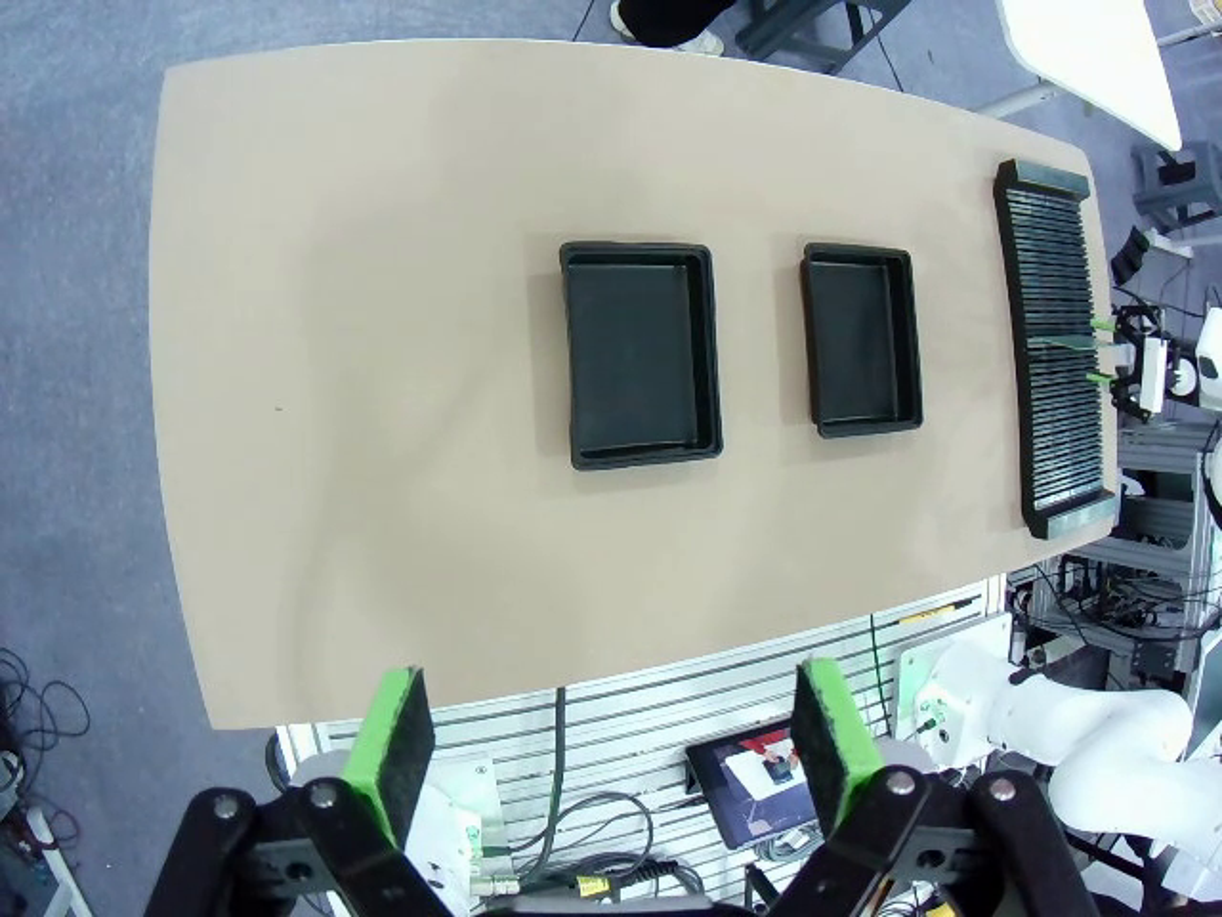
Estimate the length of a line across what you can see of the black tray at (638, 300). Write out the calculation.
True span ≈ 18.9 cm
Opposite edges: (634, 245), (647, 462)
Apparent span = √((647 - 634)² + (462 - 245)²) = 217 px
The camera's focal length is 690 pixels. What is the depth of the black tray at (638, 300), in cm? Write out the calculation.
Depth = focal length · true span / apparent span = 690 · 18.9 / 217 = 60.1 cm
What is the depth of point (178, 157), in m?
0.46
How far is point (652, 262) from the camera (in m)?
0.60
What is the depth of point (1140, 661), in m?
1.45
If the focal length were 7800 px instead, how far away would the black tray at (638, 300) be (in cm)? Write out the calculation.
Depth = focal length · true span / apparent span = 7800 · 18.9 / 217 = 679.4 cm
